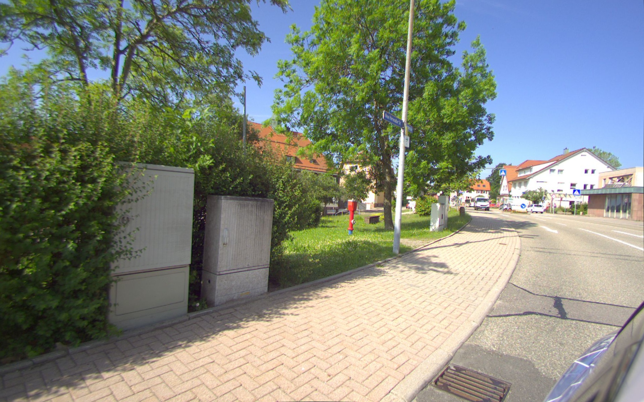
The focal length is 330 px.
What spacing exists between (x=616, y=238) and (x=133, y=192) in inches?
669

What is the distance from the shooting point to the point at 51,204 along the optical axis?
255 cm

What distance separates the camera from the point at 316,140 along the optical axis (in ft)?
45.7

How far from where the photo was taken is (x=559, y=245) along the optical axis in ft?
35.1

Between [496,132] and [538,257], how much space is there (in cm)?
920

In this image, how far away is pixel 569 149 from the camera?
7186 centimetres

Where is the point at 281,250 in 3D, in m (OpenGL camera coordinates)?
(-0.87, -1.25, -8.07)

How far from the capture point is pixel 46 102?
3.08 metres

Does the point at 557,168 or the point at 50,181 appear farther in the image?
the point at 557,168

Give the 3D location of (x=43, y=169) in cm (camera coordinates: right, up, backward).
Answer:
(-204, 20, -247)

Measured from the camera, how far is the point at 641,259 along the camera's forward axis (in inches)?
342

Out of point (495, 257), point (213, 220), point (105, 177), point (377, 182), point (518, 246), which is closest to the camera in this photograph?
point (105, 177)

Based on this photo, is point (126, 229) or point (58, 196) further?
point (126, 229)

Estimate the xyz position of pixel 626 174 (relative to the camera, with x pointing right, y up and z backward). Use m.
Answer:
(46.99, 3.30, -50.69)

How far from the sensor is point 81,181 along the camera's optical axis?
2746 mm

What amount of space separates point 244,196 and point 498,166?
166 ft

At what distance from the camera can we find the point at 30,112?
2.76 metres

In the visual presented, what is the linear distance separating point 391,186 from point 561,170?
68.0m

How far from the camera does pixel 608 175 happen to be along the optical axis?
5780 cm

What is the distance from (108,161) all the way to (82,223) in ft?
1.84

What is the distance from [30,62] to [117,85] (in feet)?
1.92

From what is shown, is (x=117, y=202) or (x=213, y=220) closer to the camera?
(x=117, y=202)

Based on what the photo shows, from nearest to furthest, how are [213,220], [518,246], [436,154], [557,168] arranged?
[213,220] → [518,246] → [436,154] → [557,168]
